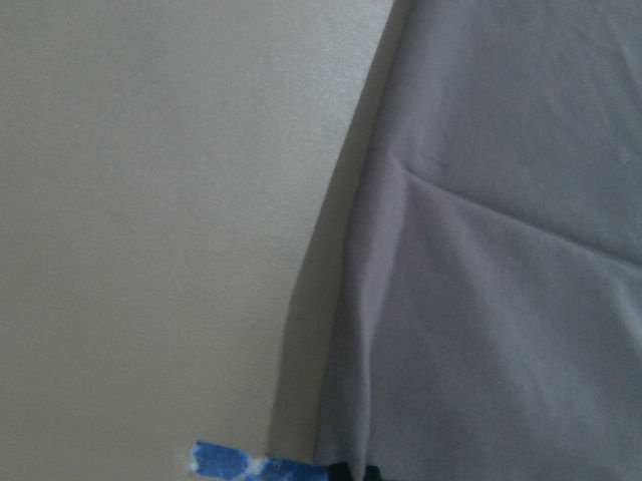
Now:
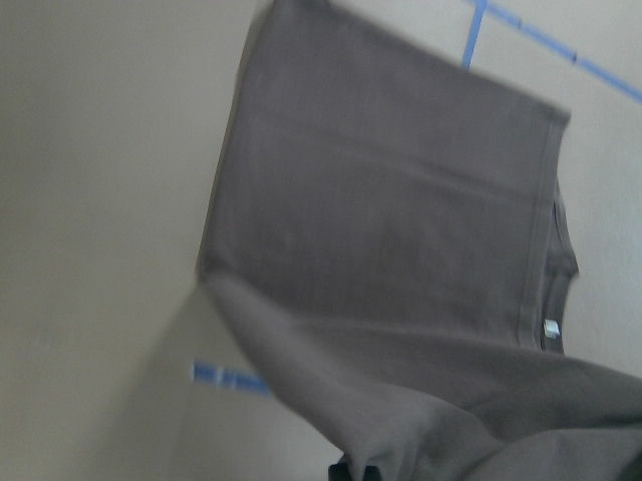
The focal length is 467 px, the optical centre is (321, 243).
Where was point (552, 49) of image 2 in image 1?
out of view
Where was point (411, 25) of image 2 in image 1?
out of view
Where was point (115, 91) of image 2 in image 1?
out of view
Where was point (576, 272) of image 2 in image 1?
out of view
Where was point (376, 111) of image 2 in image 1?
out of view
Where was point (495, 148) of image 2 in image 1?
out of view
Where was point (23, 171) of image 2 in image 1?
out of view
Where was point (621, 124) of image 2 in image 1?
out of view
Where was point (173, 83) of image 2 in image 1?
out of view
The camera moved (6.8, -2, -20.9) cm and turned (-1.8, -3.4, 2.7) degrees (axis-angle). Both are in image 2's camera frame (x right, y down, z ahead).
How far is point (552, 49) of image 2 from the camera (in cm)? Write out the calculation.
Match in image 1: out of view, so can't triangulate
Estimated depth ≈ 48.8 cm
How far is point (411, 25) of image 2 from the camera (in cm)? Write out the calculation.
Match in image 1: out of view, so can't triangulate
Estimated depth ≈ 43.4 cm
